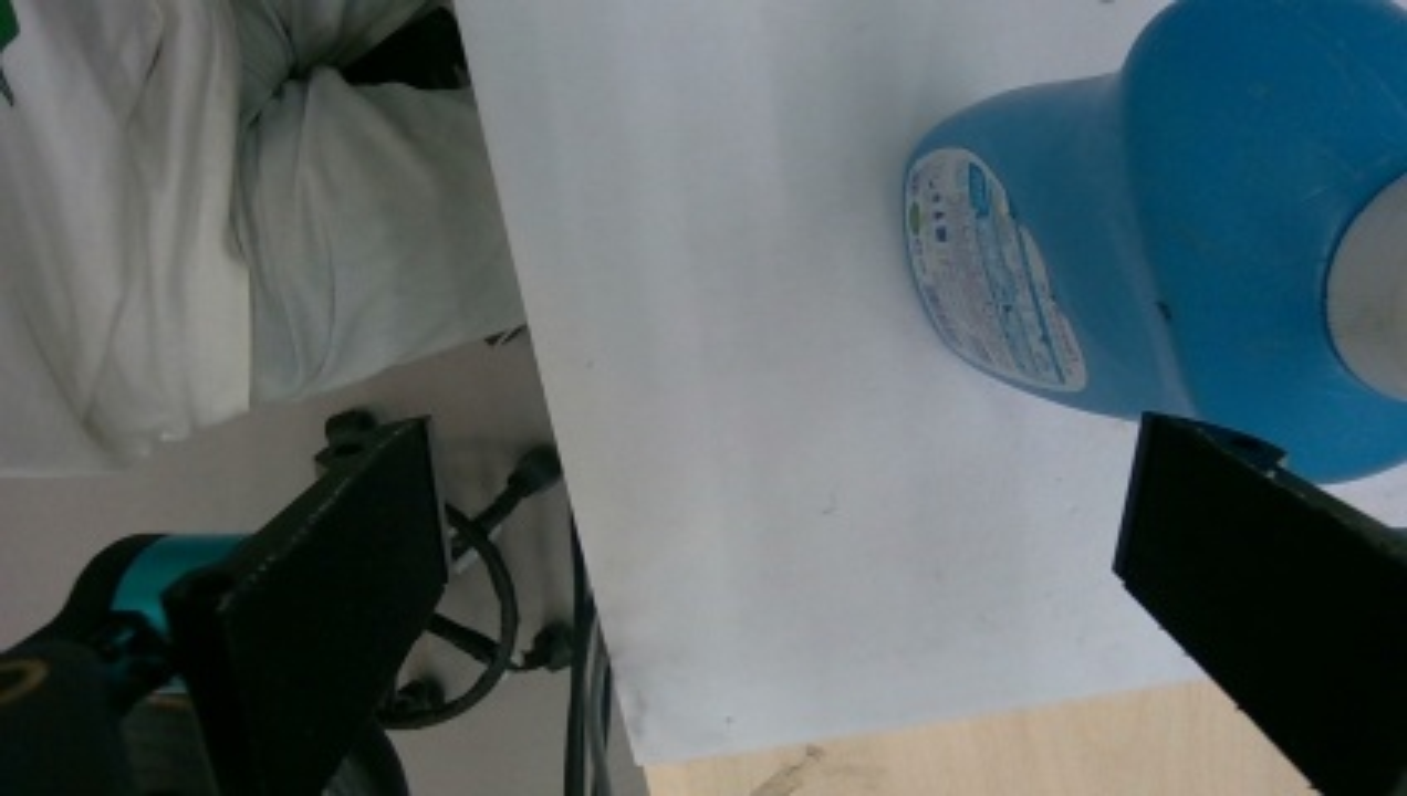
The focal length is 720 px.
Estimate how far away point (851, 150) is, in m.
0.255
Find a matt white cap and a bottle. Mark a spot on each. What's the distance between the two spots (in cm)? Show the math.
Matt white cap: pixel (1365, 303), depth ≈ 9.2 cm
Bottle: pixel (1156, 207), depth ≈ 11.2 cm
Difference in the image plane ≈ 2.3 cm
Depth difference = 11.2 - 9.2 = 2.0 cm
Straight-line distance = √(difference in the image plane² + depth difference²) = √(2.3² + 2.0²) = 3.0 cm
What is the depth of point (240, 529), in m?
0.980
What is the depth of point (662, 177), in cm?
25.8
